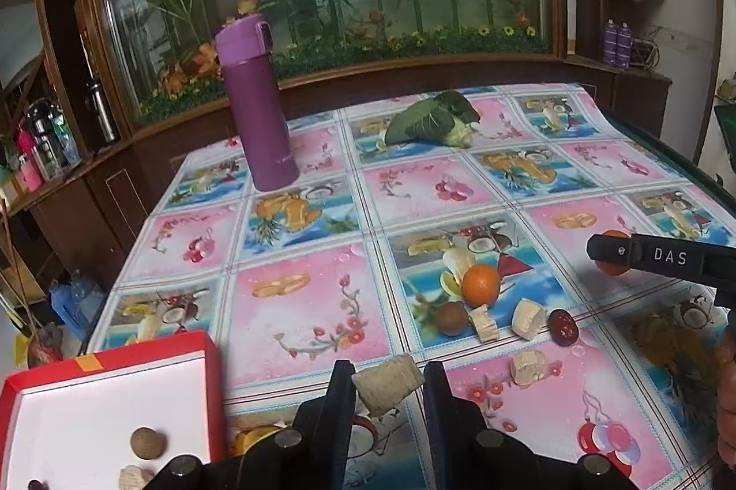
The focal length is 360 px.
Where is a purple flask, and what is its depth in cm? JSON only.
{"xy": [243, 43], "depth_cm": 30.3}
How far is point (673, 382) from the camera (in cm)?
18.4
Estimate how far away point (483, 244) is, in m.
0.311
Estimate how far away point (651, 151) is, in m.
0.444
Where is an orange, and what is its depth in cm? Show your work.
Pixel: (480, 285)
Edge pixels: (481, 264), (481, 305)
Span in pixels = 305 - 264 = 41 px
True span ≈ 2.9 cm
Depth = focal length · true span / span in pixels = 360 · 2.9 / 41 = 25.5 cm
